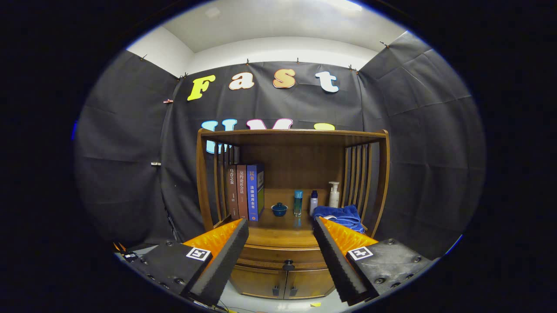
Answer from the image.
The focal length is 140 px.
Given the point at <243, 66> and the point at <174, 227>, the farther one from the lens is the point at <243, 66>.
In this image, the depth of the point at <315, 196> is roughly 2.1 feet.
From where the picture was taken, the point at <181, 245> is about 0.2 feet away.
The estimated depth of the point at <336, 87> from the camera is 4.2 feet.
The straight-line distance between the point at <181, 245> and the point at <315, 196> is 2.0 feet.
The 3D distance between the point at <174, 227> and the point at <243, 66> comes to 7.8 feet.
